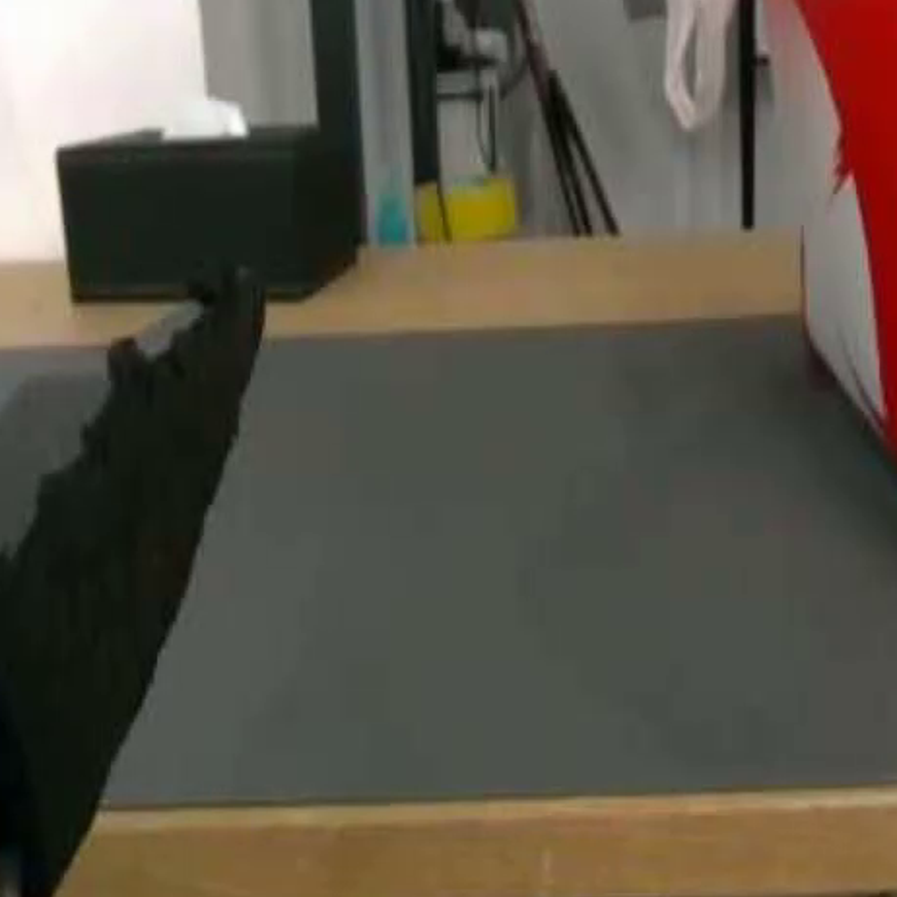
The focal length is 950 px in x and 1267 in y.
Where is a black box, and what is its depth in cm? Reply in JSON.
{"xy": [166, 212], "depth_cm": 71.7}
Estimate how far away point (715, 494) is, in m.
0.41
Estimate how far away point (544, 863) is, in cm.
25.9
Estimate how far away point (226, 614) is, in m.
0.34
